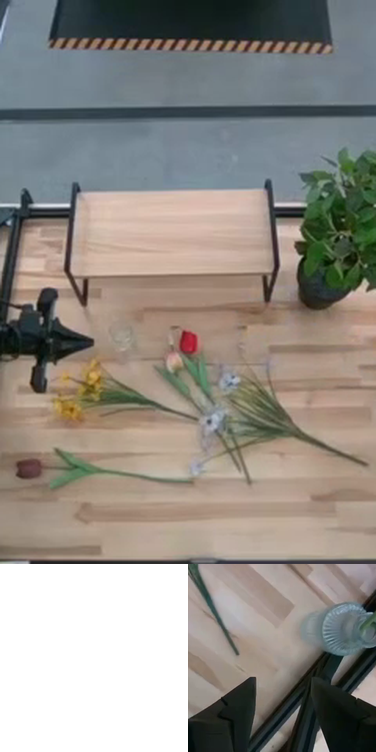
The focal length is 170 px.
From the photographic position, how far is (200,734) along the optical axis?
0.035 meters

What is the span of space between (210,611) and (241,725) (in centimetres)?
23.6

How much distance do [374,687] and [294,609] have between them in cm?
20.0

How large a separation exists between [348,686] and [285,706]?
112 millimetres

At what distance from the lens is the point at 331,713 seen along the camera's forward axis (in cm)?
8.1

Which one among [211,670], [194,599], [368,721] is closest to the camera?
[368,721]

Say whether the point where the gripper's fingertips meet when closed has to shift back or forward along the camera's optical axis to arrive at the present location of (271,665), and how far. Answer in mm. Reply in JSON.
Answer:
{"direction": "forward", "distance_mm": 184}

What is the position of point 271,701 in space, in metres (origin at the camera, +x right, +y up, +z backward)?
(-0.019, -0.078, -0.303)

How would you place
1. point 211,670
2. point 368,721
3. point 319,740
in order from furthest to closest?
point 319,740
point 211,670
point 368,721

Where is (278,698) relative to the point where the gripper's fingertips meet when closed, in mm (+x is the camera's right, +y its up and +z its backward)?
(-11, -54, -194)

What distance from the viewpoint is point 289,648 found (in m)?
0.287

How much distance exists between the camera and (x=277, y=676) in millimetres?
292

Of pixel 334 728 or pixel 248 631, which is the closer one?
pixel 334 728

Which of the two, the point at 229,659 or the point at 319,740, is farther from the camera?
the point at 319,740

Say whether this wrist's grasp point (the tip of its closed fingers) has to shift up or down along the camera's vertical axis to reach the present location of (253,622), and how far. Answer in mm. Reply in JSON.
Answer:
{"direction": "up", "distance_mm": 76}

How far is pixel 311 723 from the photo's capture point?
9.28 inches

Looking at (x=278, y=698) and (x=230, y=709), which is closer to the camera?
(x=230, y=709)

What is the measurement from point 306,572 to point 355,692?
0.724 feet

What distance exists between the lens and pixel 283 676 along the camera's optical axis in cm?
29.3

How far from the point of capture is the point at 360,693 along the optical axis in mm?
310

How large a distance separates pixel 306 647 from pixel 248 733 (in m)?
0.219

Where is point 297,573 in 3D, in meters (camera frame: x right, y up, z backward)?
(0.025, 0.135, -0.270)

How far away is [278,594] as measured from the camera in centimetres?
27.2

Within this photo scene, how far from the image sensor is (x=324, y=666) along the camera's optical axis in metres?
0.262

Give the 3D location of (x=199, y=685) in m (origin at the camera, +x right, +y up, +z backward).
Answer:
(-0.141, -0.048, -0.282)

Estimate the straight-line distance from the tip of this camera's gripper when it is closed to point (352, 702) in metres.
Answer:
0.044

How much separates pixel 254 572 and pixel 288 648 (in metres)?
0.132
